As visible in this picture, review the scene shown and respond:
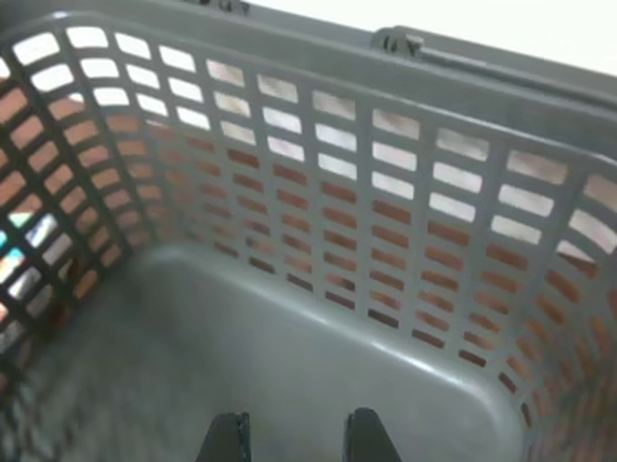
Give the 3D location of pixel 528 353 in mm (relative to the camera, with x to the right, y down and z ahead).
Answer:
(139, 78, 371)

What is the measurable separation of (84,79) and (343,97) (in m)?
0.20

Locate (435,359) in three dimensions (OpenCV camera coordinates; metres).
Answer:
(0.093, 0.094, 0.429)

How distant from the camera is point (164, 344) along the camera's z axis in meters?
0.47

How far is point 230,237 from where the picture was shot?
0.47 meters

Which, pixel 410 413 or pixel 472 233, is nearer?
pixel 472 233

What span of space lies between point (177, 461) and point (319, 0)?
0.35m

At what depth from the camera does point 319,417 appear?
41.7 cm

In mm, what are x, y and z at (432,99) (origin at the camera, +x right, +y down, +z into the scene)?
(60, -64, 288)

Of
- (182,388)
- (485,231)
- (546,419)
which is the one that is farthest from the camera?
(182,388)

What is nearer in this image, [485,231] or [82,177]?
[485,231]

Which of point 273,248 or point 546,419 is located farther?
point 273,248

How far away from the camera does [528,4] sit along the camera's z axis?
14.71 inches

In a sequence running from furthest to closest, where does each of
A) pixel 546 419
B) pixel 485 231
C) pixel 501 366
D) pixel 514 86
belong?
1. pixel 501 366
2. pixel 546 419
3. pixel 485 231
4. pixel 514 86

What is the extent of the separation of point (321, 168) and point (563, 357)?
0.18 m

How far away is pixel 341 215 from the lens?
38.8cm

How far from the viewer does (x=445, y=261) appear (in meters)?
0.38

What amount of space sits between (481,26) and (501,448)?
282mm

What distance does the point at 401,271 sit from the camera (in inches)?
15.46

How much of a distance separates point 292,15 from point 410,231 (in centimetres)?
14.3

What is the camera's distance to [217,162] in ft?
1.35

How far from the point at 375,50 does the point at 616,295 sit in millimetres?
168

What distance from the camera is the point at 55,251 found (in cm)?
45.2
